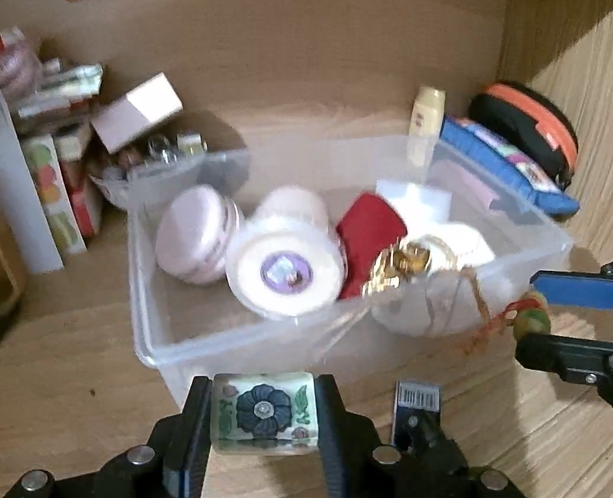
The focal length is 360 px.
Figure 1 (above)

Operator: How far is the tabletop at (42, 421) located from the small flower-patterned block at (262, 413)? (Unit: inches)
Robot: Around 6 inches.
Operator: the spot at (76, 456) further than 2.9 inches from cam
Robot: Yes.
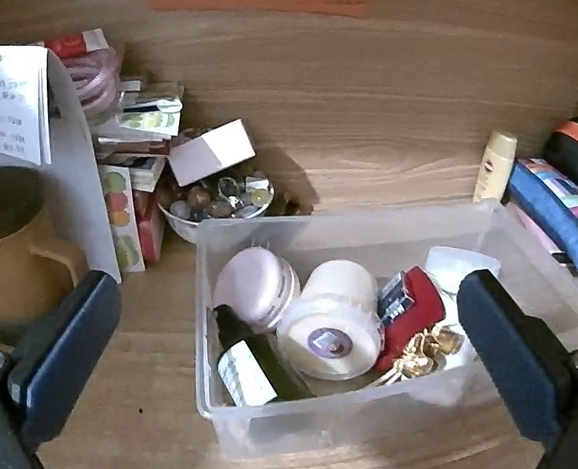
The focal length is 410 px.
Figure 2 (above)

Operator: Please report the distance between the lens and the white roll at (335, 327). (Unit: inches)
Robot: Around 10 inches.
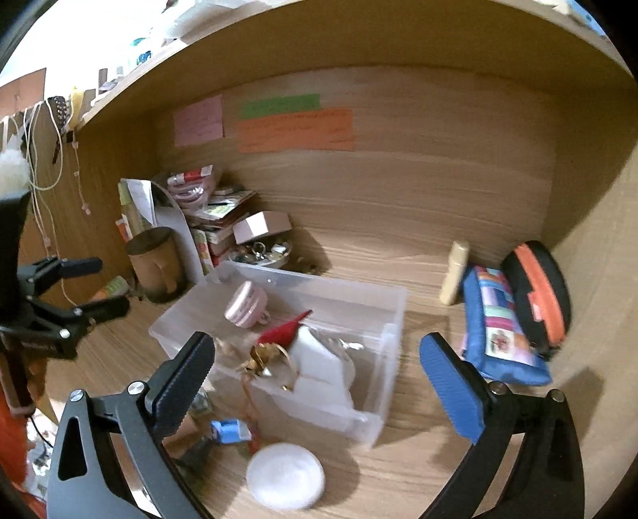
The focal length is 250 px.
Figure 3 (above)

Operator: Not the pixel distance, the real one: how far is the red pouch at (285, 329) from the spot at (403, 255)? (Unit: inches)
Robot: Around 9 inches.
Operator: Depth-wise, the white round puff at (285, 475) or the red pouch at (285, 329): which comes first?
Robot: The white round puff.
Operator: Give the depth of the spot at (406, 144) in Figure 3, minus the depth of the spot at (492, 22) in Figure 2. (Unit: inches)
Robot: -2 inches.
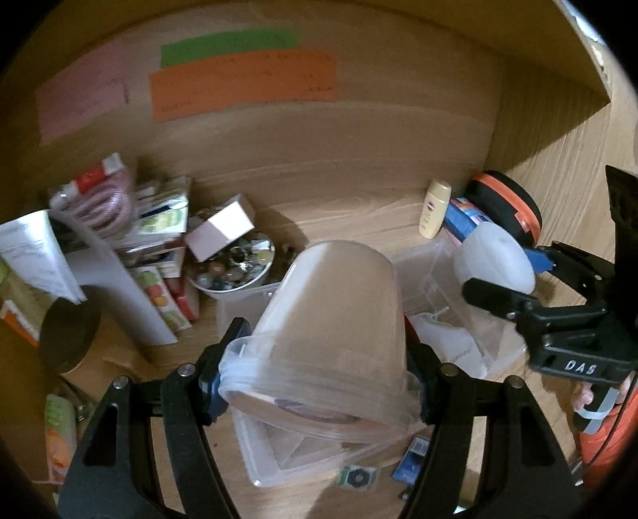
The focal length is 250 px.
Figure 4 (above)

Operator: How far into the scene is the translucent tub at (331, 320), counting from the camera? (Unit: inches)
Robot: Around 3 inches.
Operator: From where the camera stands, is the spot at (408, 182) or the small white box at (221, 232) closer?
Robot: The small white box at (221, 232).
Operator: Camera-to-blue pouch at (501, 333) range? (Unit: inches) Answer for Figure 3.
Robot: Around 8 inches.
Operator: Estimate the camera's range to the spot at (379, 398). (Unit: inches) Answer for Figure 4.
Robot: Around 2 inches.
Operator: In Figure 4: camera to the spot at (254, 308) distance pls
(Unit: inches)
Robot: Around 9 inches.
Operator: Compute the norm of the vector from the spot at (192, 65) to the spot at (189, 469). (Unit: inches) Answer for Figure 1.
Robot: Around 14 inches.
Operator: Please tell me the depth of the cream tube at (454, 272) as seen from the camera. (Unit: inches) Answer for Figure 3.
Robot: Around 12 inches.
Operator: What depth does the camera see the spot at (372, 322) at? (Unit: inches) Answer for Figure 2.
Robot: Around 10 inches.
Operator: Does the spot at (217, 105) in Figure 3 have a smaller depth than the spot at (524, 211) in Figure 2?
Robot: Yes.
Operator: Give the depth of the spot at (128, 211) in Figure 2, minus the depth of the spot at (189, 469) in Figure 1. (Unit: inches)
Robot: 10 inches.
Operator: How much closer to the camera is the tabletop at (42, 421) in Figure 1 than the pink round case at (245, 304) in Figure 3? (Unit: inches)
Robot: 6 inches.
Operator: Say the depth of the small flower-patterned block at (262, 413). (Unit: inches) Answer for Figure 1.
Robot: Around 4 inches.
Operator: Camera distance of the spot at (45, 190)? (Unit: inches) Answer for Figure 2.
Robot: Around 11 inches.
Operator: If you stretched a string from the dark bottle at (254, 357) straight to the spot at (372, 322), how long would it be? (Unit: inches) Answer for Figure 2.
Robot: Around 3 inches.
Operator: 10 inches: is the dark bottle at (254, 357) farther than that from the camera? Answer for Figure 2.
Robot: No.
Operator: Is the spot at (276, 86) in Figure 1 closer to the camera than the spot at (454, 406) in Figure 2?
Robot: No.
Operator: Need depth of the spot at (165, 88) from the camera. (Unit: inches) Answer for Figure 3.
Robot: Around 9 inches.
